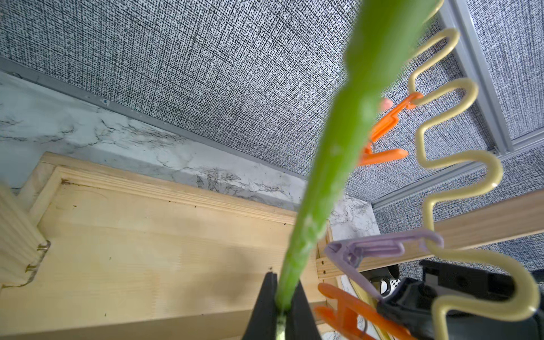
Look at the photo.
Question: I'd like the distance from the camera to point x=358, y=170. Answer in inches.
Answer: approximately 27.1 in

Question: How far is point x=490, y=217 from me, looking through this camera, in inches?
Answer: approximately 11.0 in

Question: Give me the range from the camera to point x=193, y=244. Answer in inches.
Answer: approximately 13.6 in

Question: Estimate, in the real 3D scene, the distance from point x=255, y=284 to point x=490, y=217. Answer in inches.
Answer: approximately 15.8 in

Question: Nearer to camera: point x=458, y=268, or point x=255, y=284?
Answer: point x=458, y=268

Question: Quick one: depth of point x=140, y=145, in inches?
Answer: approximately 14.5 in

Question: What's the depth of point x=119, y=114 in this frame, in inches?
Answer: approximately 14.6 in

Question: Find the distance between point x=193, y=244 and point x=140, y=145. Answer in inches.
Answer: approximately 8.2 in

